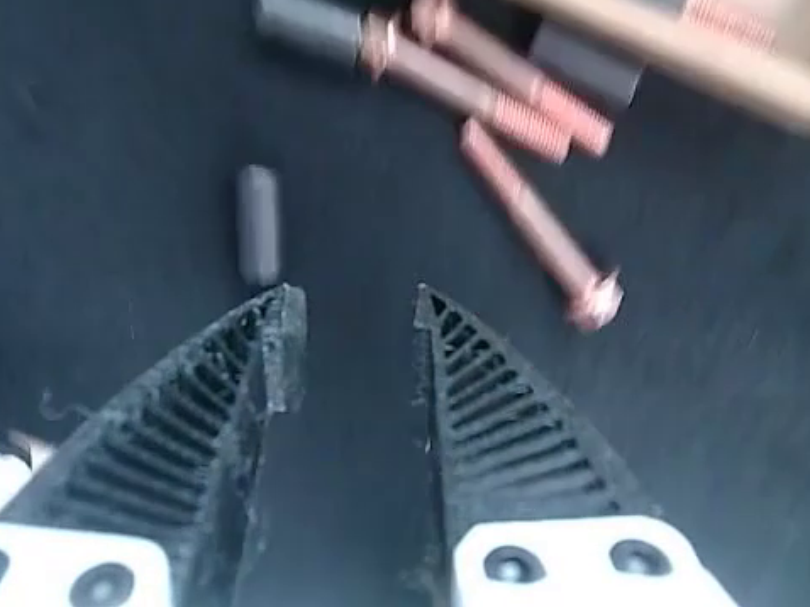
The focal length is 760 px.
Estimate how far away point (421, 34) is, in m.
0.247
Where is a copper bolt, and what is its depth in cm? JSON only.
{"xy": [482, 87], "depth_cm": 24.6}
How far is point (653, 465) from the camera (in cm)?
26.6
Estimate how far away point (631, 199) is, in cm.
25.4
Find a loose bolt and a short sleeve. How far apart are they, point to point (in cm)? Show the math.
Loose bolt: at (532, 222), depth ≈ 25.3 cm
Short sleeve: at (258, 226), depth ≈ 26.2 cm
Gap in the image plane ≈ 9.2 cm
Depth gap = 26.2 − 25.3 = 0.9 cm
Distance = √(gap in the image plane² + depth gap²) = √(9.2² + 0.9²) = 9.2 cm
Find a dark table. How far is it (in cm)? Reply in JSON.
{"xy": [58, 50], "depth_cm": 26.9}
